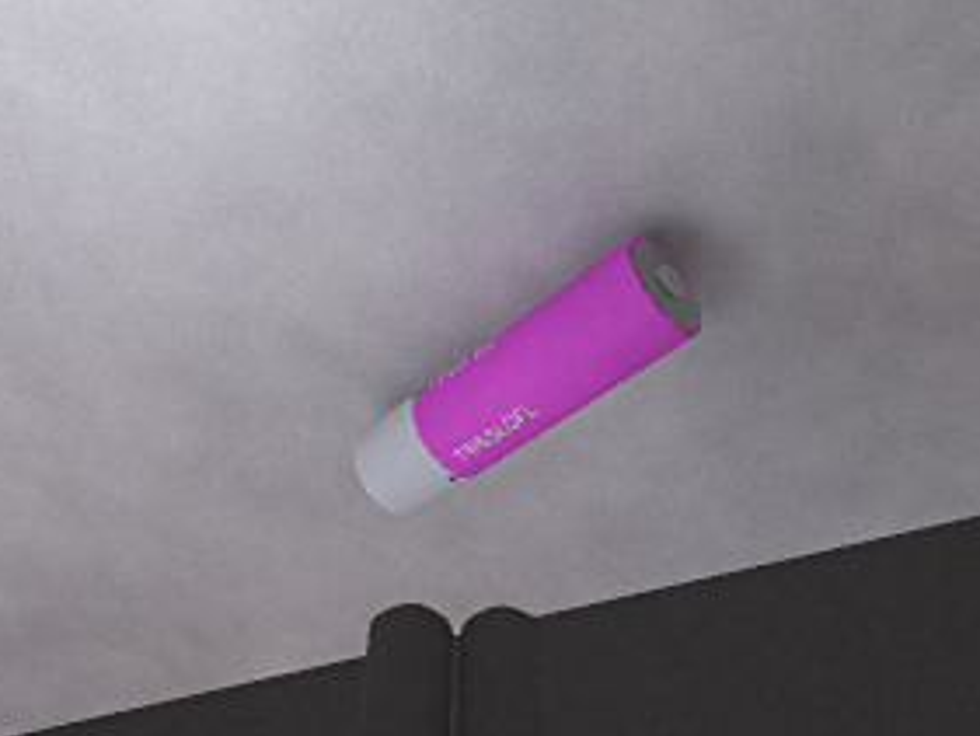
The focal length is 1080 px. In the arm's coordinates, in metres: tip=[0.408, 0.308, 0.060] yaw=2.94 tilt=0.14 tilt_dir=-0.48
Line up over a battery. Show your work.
Battery: pixel (528, 378)
Going straight down, the gripper lands at: (510, 369)
Offset right in the image ≈ 0.003 m
Offset up in the image ≈ 0.000 m
Image right, in the arm's axes = (cos(yaw), sin(yaw)) = (cos(2.94), sin(2.94)) = (-0.980, 0.200)
Image up, in the arm's axes = (-sin(yaw), cos(yaw)) = (-0.200, -0.980)
Move = offset right × image right + offset up × image up = 0.003 × (-0.980, 0.200) + 0.000 × (-0.200, -0.980) = (-0.003, 0.001) m
Target = tip + move = (0.408, 0.308) + (-0.003, 0.001) = (0.405, 0.309) m
Length of the move = √((-0.003)² + 0.001²) = 0.003 m
Lined up already (within 0.02 m)? 0.003 < 0.02, so yes
